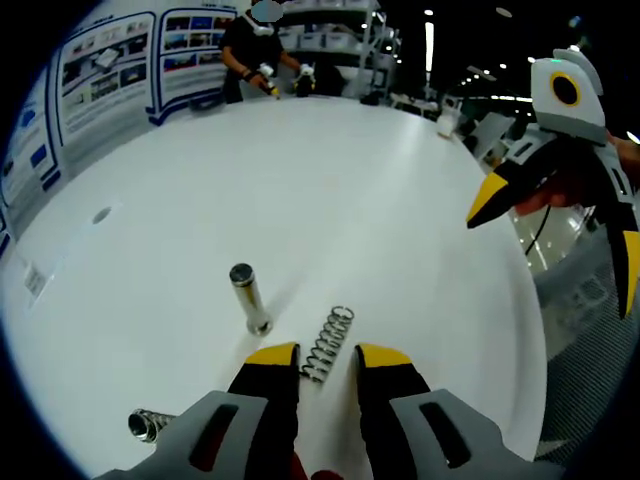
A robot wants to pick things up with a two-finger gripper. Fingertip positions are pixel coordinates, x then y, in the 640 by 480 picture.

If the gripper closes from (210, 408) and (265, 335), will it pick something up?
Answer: No

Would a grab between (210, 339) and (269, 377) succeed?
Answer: No

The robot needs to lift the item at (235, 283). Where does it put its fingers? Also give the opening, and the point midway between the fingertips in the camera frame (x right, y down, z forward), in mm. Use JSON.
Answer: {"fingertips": [[224, 314], [280, 295]], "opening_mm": 34, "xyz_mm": [-39, 33, 110]}

